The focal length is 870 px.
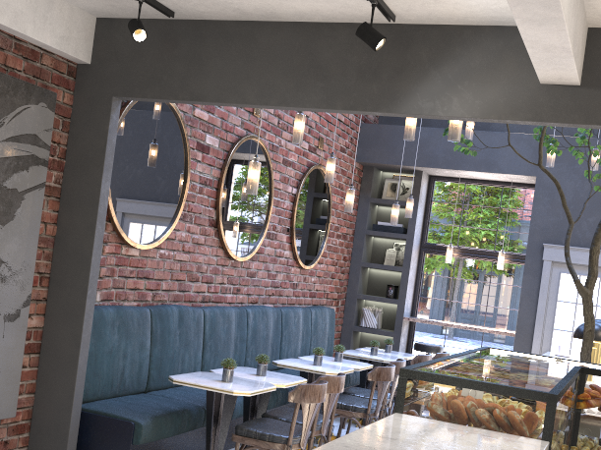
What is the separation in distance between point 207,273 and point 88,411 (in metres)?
2.24

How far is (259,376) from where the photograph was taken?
20.7 feet

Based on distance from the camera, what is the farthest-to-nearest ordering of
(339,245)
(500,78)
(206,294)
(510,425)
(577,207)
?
(339,245) > (577,207) > (206,294) > (500,78) > (510,425)

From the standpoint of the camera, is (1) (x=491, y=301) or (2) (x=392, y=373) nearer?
(2) (x=392, y=373)

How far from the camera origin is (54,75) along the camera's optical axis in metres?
5.46

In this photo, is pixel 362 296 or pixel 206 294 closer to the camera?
pixel 206 294

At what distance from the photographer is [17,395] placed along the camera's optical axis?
5.33 m

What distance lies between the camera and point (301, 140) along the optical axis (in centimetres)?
647

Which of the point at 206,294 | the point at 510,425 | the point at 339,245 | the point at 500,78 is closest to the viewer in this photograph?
the point at 510,425

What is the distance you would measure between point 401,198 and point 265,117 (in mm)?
3697

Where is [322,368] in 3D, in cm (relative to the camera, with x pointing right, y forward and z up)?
(18, 732, -122)

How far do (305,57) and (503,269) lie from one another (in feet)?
21.5

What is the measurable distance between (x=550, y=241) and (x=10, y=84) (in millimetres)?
7048

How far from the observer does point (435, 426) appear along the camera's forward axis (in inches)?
107

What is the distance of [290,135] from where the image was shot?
9108 millimetres

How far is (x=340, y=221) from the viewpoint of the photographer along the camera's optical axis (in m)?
10.9

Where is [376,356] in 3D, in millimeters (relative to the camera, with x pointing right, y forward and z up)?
(796, 9128, -1382)

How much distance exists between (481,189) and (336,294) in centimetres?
233

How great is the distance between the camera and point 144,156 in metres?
6.47

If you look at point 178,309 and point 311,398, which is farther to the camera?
point 178,309

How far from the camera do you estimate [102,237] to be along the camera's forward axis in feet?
18.3

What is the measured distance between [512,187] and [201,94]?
678 centimetres

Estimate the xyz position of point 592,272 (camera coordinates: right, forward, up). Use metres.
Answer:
(1.86, 5.58, -0.31)
